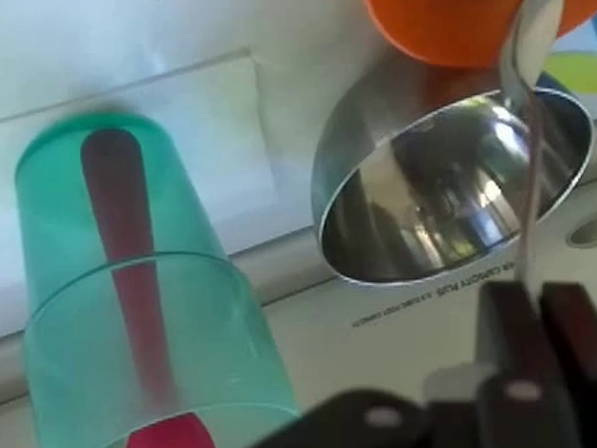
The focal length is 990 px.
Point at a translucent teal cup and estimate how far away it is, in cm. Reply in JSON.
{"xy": [156, 375], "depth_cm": 30.7}
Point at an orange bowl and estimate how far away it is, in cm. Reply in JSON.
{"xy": [445, 25], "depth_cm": 36.5}
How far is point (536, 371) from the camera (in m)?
0.134
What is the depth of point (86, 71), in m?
0.364
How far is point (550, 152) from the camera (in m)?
0.412
